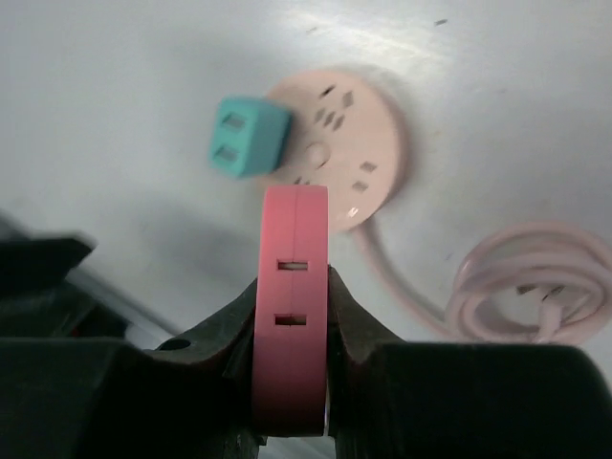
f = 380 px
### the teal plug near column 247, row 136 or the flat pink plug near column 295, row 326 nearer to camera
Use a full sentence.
Comparing how far the teal plug near column 247, row 136 and the flat pink plug near column 295, row 326 are from the camera, the nearer is the flat pink plug.

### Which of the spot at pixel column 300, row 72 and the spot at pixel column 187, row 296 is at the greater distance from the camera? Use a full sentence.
Of the spot at pixel column 300, row 72 and the spot at pixel column 187, row 296, the one with the larger depth is the spot at pixel column 187, row 296.

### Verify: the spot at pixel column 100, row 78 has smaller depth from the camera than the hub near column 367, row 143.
No.

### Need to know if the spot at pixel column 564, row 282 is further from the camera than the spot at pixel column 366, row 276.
No.

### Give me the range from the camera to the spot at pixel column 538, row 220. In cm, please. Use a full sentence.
The camera is separated from the spot at pixel column 538, row 220 by 21.4 cm.

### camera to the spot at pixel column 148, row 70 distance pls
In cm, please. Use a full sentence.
The spot at pixel column 148, row 70 has a depth from the camera of 28.4 cm.

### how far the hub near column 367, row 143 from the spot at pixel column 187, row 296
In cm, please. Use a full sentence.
The segment joining the hub near column 367, row 143 and the spot at pixel column 187, row 296 has a length of 21.7 cm.

